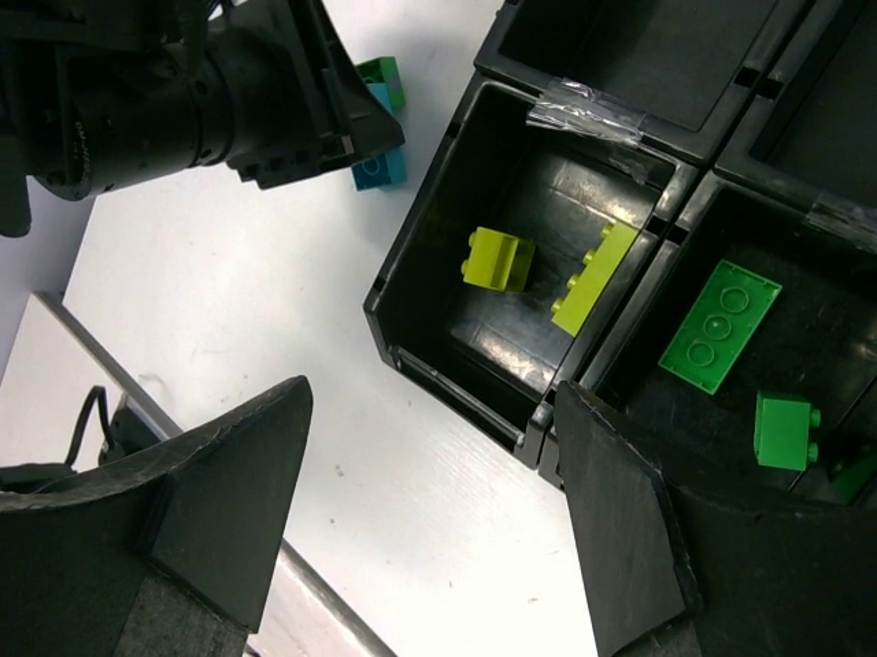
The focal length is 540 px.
Would tapping the green brick at (735, 300) from the left move it closer to the middle of the image? Answer: No.
Which direction, as seen by the camera, would carry the green brick at (735, 300) toward the lime-yellow lego at (585, 286) rather than away from it: left or right? Answer: Left.
